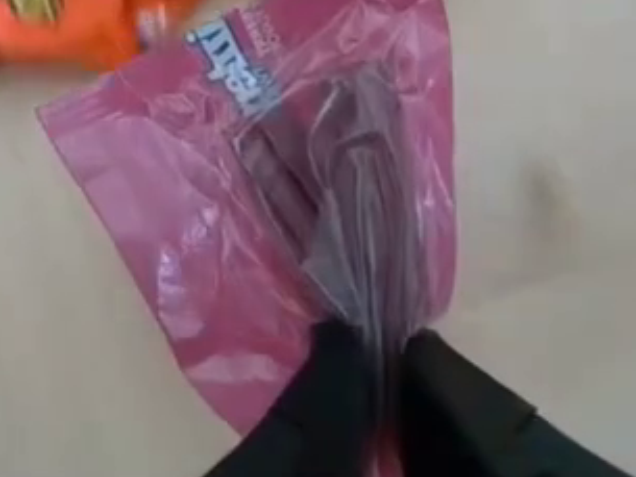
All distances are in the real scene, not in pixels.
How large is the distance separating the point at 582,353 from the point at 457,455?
106 millimetres

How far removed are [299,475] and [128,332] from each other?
0.118 m

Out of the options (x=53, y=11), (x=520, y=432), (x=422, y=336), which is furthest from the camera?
(x=53, y=11)

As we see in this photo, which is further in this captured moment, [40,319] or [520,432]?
[40,319]

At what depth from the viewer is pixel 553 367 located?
16.2 cm

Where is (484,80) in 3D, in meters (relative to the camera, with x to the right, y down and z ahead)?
(0.040, -0.038, 0.160)

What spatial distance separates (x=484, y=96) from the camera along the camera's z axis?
16.1 cm

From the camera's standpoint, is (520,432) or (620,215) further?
(620,215)

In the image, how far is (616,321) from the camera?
160mm

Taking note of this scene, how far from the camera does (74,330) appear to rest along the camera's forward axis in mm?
170

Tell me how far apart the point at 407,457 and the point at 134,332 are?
10.0 cm

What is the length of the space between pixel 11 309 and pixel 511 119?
13.3 cm

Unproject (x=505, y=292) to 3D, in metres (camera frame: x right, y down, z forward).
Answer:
(0.045, 0.013, 0.162)

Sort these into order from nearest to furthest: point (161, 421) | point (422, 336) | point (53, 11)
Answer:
point (422, 336), point (53, 11), point (161, 421)

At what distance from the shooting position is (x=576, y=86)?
0.159 meters

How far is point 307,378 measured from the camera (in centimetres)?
8.4

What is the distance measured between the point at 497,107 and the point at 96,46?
3.75 inches

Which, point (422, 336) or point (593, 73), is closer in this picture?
point (422, 336)

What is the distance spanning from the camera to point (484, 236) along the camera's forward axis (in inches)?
6.38

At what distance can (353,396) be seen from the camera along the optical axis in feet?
0.256

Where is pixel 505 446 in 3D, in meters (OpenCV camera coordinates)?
(0.019, 0.021, 0.066)

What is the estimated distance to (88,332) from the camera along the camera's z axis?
17.0 centimetres
